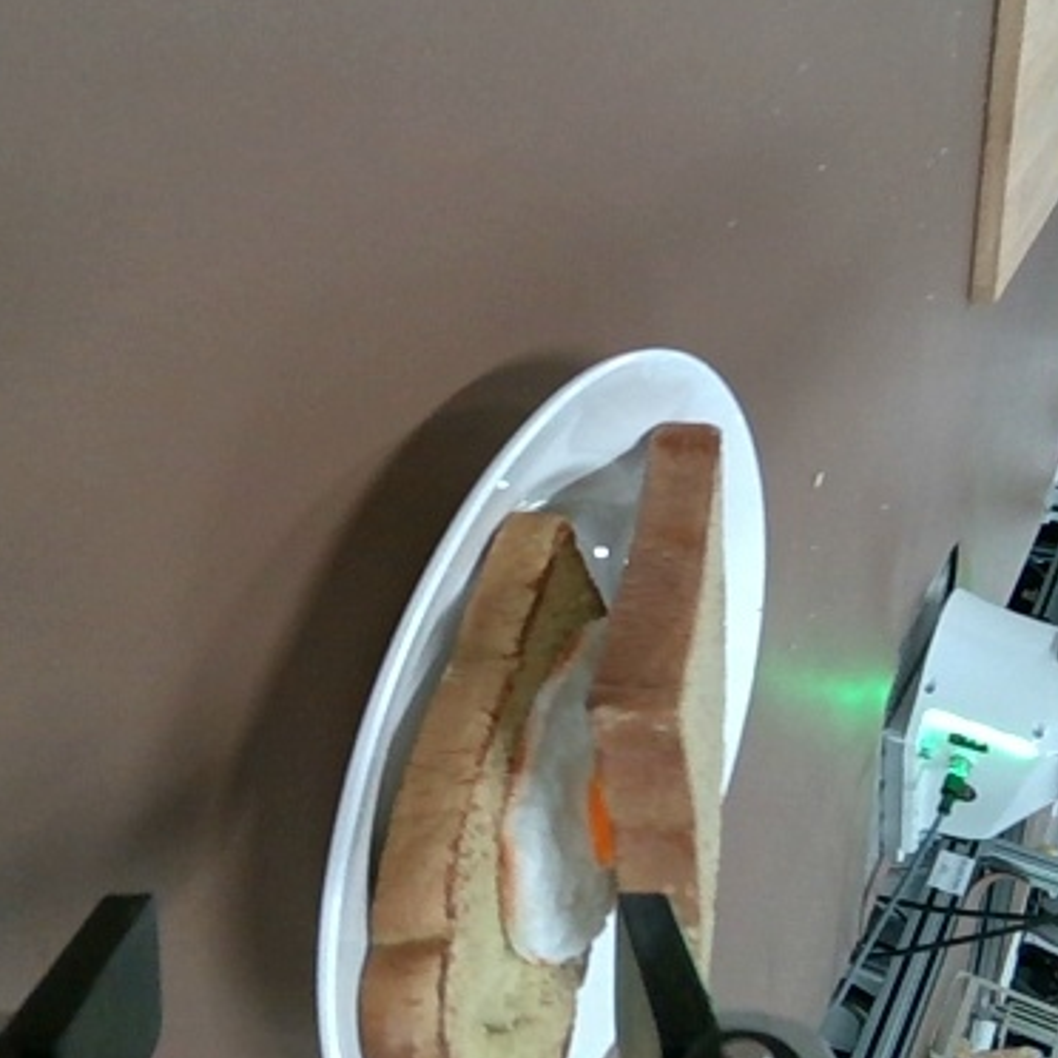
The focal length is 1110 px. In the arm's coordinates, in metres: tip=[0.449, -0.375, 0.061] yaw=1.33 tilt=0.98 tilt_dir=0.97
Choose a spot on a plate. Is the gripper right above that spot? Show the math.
Plate: pixel (570, 462)
Going straight down, the gripper lands at: (115, 800)
Gap right in the image: about 0.138 m
Gap up in the image: about 0.027 m
Image right, in the arm's axes = (cos(yaw), sin(yaw)) = (cos(1.33), sin(1.33)) = (0.238, 0.971)
Image up, in the arm's axes = (-sin(yaw), cos(yaw)) = (-0.971, 0.238)
Move = gap right * image right + gap up * image up = 0.138 * (0.238, 0.971) + 0.027 * (-0.971, 0.238) = (0.007, 0.140) m
Goal = tip + move = (0.449, -0.375) + (0.007, 0.140) = (0.456, -0.235) m
Distance to move = sqrt(0.007^2 + 0.140^2) = 0.140 m
Lined up (within 0.02 m)? 0.140 >= 0.02, so no
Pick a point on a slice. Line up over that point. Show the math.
Slice: pixel (462, 1022)
Going straight down, the gripper lands at: (115, 800)
Gap right in the image: about 0.052 m
Gap up in the image: about -0.076 m
Image right, in the arm's axes = (cos(yaw), sin(yaw)) = (cos(1.33), sin(1.33)) = (0.238, 0.971)
Image up, in the arm's axes = (-sin(yaw), cos(yaw)) = (-0.971, 0.238)
Move = gap right * image right + gap up * image up = 0.052 * (0.238, 0.971) + (-0.076) * (-0.971, 0.238) = (0.086, 0.032) m
Goal = tip + move = (0.449, -0.375) + (0.086, 0.032) = (0.535, -0.343) m
Distance to move = sqrt(0.086^2 + 0.032^2) = 0.092 m
Lined up to begin with (within 0.02 m)? 0.092 >= 0.02, so no
